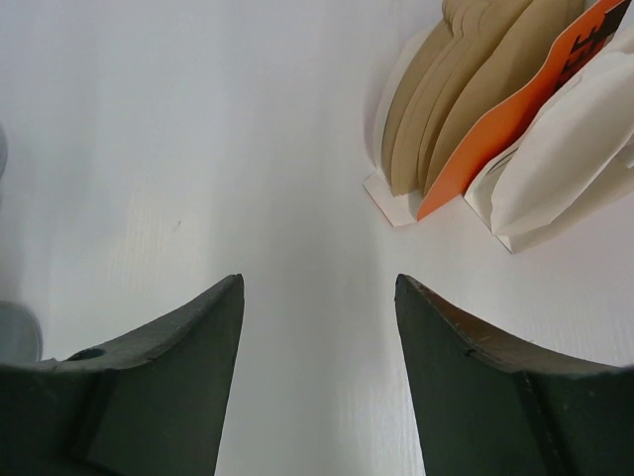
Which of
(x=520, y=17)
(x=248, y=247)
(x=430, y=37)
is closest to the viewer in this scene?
(x=520, y=17)

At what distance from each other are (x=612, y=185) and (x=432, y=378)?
0.564ft

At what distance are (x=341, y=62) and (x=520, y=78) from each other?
0.519 ft

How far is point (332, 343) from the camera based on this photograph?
27.7 centimetres

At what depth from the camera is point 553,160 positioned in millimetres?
227

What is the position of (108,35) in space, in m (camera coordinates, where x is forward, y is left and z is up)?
(0.369, 0.205, 0.198)

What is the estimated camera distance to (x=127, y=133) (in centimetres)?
34.0

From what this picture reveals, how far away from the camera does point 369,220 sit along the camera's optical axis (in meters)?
0.294

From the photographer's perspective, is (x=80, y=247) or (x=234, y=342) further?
(x=80, y=247)

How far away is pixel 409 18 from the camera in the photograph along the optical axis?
0.329m

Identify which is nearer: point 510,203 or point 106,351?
point 106,351

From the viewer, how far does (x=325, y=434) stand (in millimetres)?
264

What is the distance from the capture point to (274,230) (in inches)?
11.88

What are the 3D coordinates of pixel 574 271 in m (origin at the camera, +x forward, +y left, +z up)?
(0.266, -0.175, -0.021)

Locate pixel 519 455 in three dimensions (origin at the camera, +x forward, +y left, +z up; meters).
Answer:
(0.064, -0.033, -0.036)

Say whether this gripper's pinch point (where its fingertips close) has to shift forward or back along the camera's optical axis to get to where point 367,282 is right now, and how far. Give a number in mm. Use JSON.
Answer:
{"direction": "forward", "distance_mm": 134}

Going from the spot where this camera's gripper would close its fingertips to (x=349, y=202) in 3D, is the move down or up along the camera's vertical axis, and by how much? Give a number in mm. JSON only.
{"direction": "up", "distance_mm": 46}

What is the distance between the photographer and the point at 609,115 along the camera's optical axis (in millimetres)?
203

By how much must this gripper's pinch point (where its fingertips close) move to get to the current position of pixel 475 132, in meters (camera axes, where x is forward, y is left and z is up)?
(0.062, -0.085, 0.076)

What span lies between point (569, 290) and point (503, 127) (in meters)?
0.125

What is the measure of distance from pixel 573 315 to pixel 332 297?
165mm

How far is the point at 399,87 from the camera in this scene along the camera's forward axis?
24.2cm

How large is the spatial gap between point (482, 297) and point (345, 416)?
0.126 metres

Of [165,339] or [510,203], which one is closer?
[165,339]

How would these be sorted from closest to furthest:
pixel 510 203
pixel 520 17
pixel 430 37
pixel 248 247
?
1. pixel 520 17
2. pixel 430 37
3. pixel 510 203
4. pixel 248 247

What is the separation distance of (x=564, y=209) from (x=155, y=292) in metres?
0.292

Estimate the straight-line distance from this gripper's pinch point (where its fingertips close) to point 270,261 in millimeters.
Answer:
152
